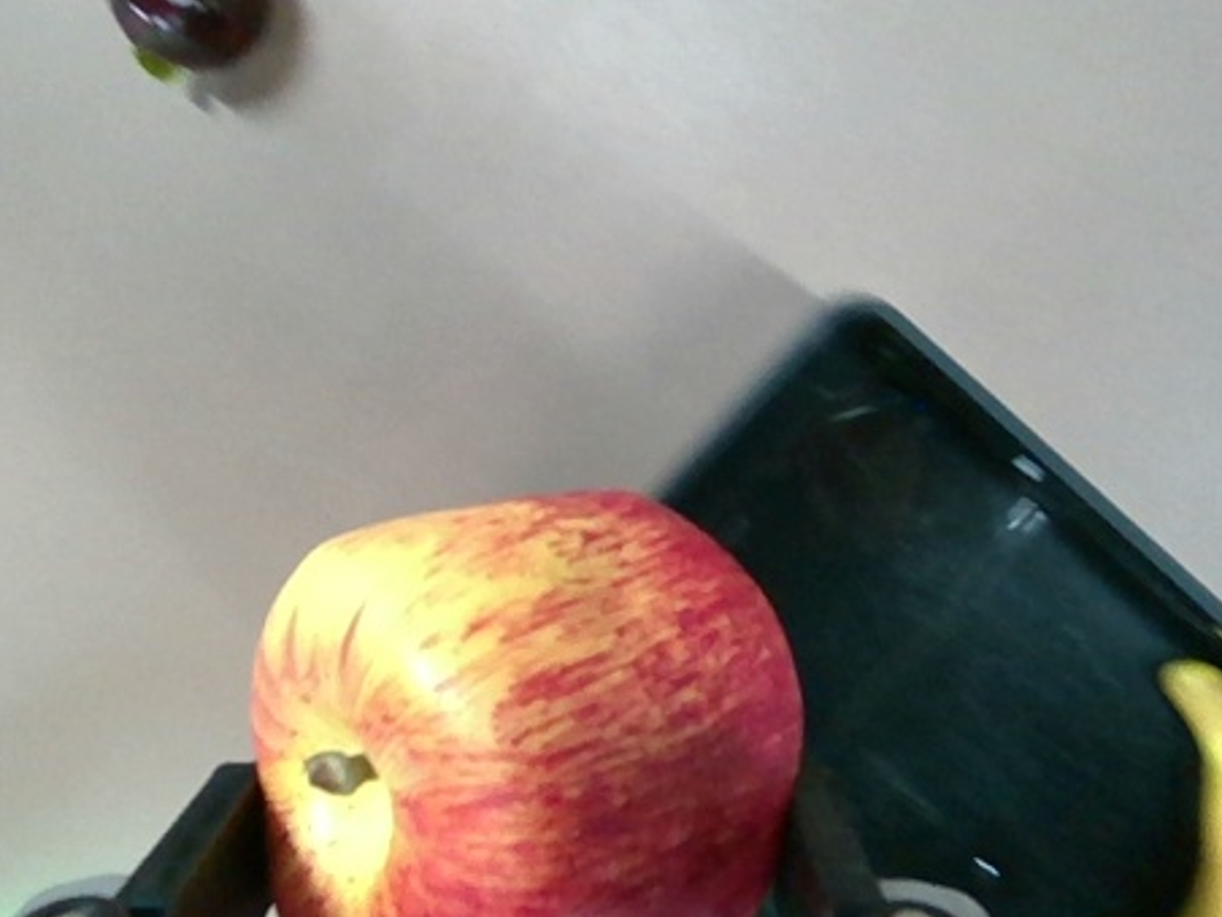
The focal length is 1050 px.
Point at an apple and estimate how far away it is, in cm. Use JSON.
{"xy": [525, 839], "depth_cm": 11.4}
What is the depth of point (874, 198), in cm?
35.7
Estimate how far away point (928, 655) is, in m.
0.360
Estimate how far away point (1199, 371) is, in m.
0.327
